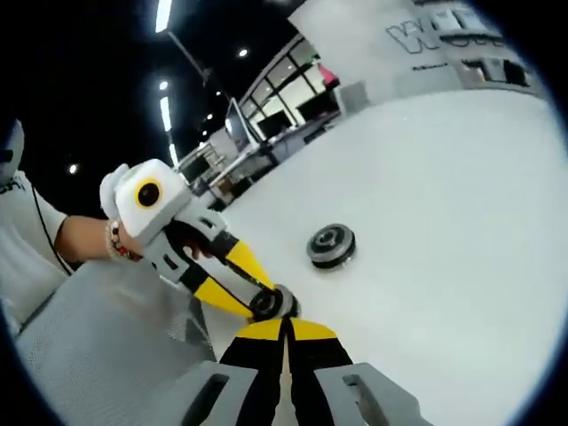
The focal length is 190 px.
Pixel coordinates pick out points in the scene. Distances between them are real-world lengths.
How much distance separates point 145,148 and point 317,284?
15.222 feet

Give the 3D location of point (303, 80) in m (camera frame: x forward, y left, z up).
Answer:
(2.669, -0.317, 2.647)

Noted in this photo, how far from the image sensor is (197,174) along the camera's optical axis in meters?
3.523

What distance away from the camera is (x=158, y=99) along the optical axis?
2034 millimetres

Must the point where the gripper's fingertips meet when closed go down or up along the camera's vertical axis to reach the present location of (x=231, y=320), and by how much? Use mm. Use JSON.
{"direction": "down", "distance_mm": 36}

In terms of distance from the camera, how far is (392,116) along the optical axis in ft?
1.540

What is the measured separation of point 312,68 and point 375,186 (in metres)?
3.421

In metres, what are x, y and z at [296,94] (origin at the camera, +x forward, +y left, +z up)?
(3.030, -0.201, 2.563)

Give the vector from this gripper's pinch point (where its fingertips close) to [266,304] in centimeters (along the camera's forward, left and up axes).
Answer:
(0.7, 1.9, 0.2)

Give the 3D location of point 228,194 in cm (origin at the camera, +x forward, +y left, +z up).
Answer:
(416.1, 134.3, 70.3)

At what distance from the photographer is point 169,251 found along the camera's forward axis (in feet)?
0.493

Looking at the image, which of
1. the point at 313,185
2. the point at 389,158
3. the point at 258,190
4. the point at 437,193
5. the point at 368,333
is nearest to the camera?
the point at 368,333

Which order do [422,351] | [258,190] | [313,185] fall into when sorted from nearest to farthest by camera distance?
[422,351], [313,185], [258,190]

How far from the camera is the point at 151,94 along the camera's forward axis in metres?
1.798

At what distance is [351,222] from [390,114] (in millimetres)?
581

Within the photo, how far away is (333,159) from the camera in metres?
0.401

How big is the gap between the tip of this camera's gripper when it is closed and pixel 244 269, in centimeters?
4.8

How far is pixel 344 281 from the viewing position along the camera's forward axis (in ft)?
0.444

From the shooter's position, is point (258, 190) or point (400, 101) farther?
point (400, 101)

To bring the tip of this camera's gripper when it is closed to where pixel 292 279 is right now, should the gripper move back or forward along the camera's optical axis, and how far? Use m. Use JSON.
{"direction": "forward", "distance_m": 0.046}

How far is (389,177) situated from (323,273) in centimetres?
15.8

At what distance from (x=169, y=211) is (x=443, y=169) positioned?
303 millimetres

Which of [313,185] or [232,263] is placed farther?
[313,185]

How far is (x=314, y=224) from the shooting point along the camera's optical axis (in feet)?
0.740

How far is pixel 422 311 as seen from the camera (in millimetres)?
80

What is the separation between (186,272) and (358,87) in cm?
191.2

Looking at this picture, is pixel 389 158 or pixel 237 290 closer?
pixel 237 290
